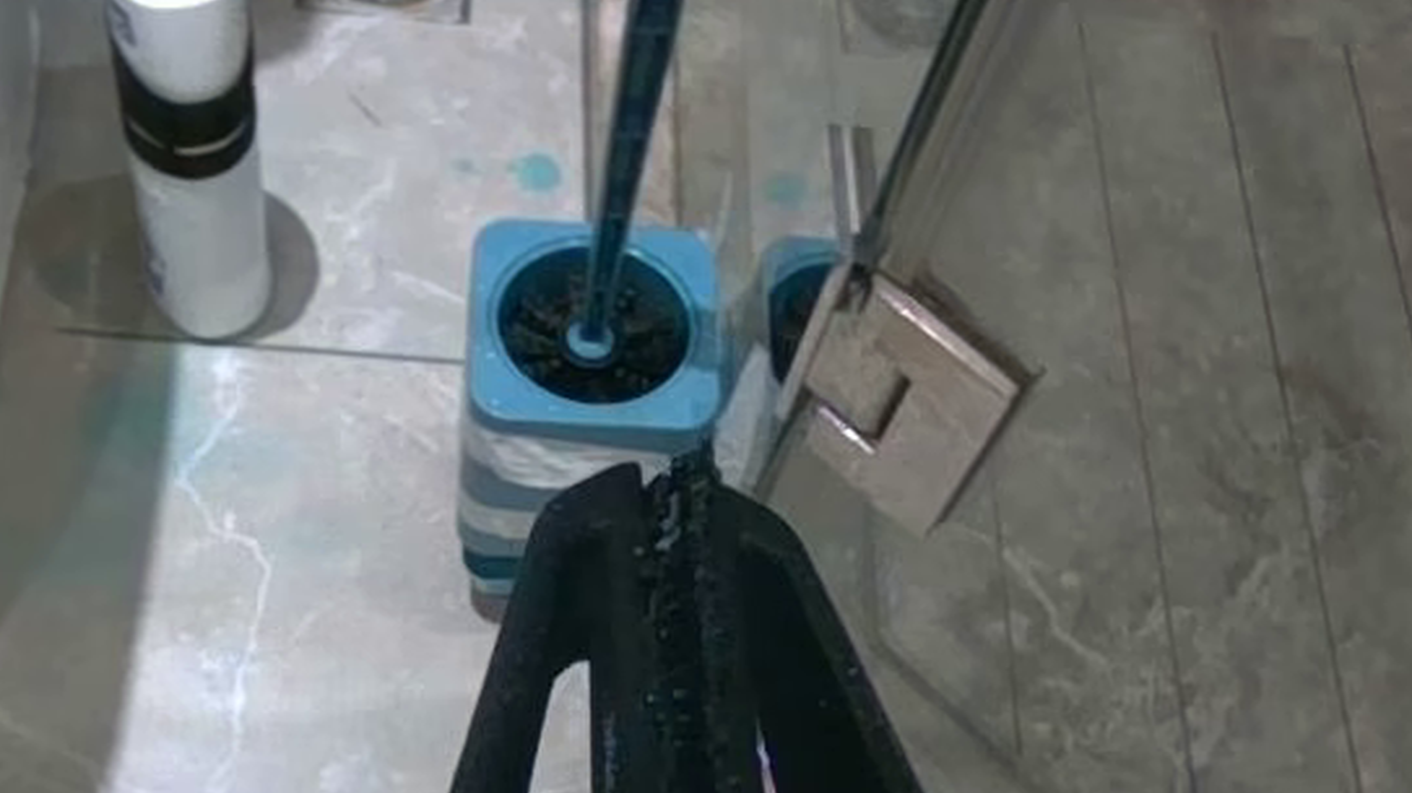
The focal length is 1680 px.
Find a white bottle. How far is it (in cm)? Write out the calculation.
Location: (180, 24)
Edge pixels: (119, 82), (251, 67)
Apparent size = √((251 − 119)² + (82 − 67)²) = 133 px
Physical size ≈ 5.1 cm
Depth = focal length × physical size ÷ apparent size = 1680 × 5.1 ÷ 133 = 64.4 cm
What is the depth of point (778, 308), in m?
0.527
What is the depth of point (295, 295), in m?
0.795
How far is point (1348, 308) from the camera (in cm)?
36.5
